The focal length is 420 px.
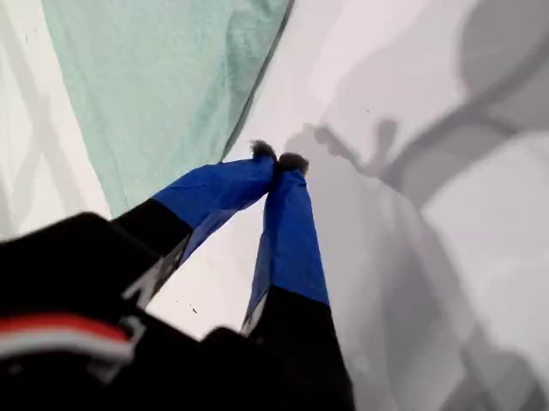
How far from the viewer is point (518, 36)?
15.8cm

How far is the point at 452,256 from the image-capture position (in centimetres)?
19.5

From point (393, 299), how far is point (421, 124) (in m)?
0.09

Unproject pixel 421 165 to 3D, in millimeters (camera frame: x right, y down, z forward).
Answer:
(68, -18, 193)

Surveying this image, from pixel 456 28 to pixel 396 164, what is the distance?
0.202ft

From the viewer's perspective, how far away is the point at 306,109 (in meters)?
0.22

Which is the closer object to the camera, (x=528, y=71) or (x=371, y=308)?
(x=528, y=71)

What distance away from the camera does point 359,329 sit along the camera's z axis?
0.780ft

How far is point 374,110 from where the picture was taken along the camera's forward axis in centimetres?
19.9

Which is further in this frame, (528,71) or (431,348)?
(431,348)

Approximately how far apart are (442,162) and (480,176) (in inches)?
0.66

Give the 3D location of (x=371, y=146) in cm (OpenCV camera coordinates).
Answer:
(4.9, -2.9, 20.5)

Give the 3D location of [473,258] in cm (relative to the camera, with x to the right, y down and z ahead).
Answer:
(9.0, 2.4, 19.0)

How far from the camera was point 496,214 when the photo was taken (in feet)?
0.59

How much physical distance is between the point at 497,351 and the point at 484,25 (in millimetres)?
141

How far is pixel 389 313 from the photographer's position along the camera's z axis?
0.22m

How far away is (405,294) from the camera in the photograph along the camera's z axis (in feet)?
0.71

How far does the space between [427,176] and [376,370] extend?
115 mm

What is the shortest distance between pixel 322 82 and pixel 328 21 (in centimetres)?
2.8

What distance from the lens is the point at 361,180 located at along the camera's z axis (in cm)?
21.4
